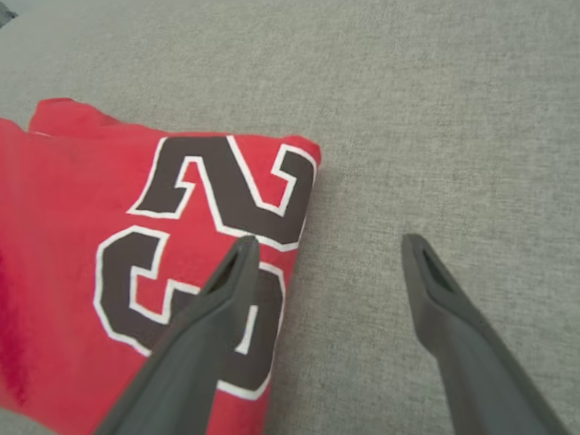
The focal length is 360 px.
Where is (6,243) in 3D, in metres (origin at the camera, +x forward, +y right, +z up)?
(0.176, -0.134, -0.012)

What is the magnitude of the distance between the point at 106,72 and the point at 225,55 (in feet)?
0.360

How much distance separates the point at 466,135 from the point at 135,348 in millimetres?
155

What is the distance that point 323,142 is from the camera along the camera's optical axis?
0.173 m

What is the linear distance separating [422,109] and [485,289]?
0.086m

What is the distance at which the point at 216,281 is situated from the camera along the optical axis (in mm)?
90

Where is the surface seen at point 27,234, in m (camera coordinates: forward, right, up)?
(0.168, -0.118, -0.007)

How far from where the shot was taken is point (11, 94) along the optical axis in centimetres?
33.2

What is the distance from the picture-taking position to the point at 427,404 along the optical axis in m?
0.117

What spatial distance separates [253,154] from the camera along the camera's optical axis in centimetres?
14.1

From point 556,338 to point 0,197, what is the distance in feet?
0.806

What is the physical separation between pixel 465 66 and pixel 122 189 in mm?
165

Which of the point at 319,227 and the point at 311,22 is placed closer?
the point at 319,227

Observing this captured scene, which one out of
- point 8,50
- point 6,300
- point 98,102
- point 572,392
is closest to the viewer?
point 572,392

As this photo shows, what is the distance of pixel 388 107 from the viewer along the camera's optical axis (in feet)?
0.553

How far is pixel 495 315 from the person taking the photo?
4.65 inches

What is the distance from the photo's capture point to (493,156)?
14.0cm

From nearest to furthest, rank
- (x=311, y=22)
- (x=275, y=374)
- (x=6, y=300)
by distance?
(x=275, y=374)
(x=6, y=300)
(x=311, y=22)

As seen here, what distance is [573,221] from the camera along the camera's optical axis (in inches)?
4.71

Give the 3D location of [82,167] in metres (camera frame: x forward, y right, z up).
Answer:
(0.167, -0.093, 0.023)

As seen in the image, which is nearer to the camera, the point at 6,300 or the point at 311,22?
the point at 6,300

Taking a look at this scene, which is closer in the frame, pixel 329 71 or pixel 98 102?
pixel 329 71

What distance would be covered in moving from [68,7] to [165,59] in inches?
9.46
